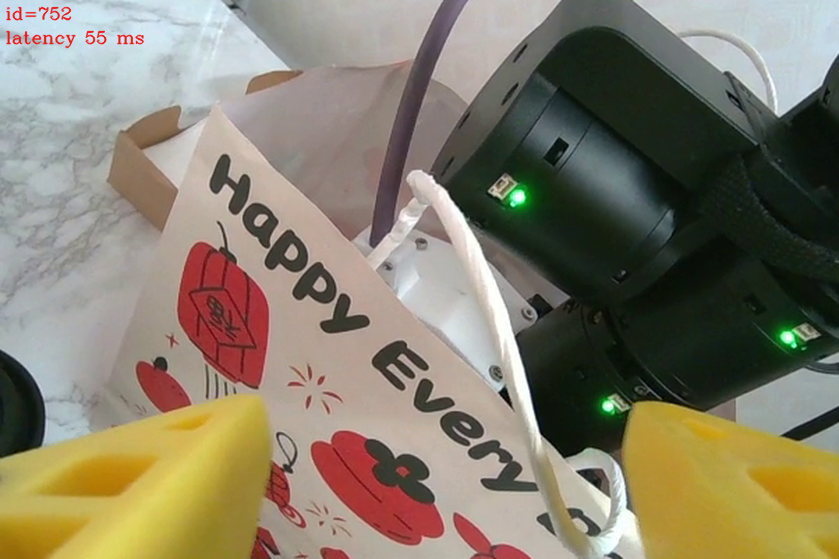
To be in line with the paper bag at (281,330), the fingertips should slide 2.2 inches to the left.
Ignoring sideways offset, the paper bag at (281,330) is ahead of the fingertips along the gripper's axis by 3.0 inches.
